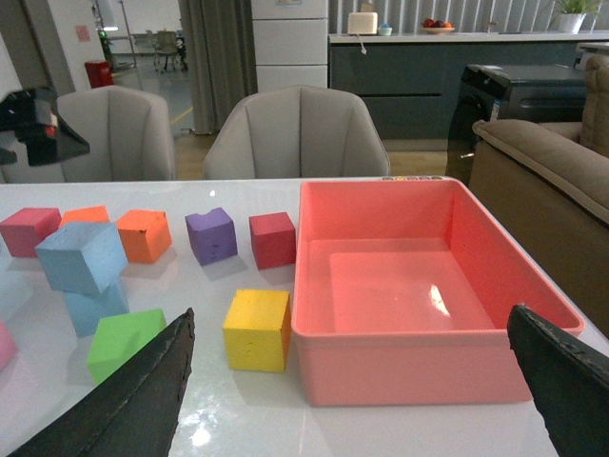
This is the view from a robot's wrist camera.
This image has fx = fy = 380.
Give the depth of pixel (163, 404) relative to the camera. Roughly 8.2 centimeters.
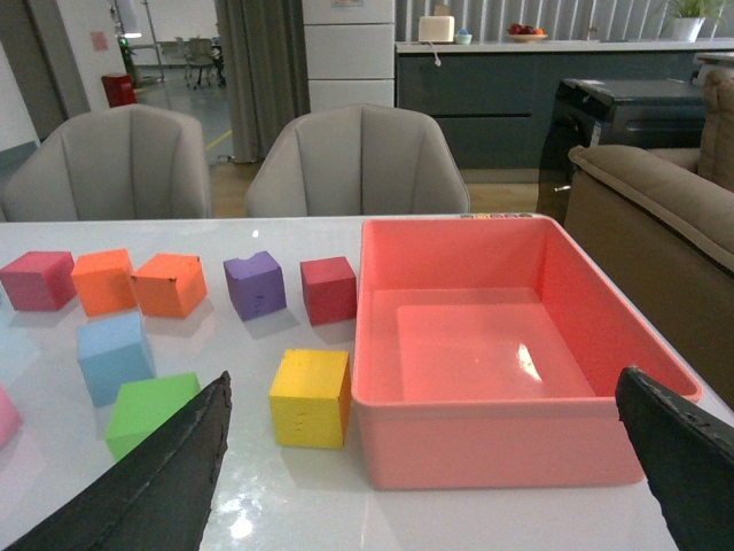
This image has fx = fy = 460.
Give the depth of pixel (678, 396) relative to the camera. Roughly 8.6 centimeters.
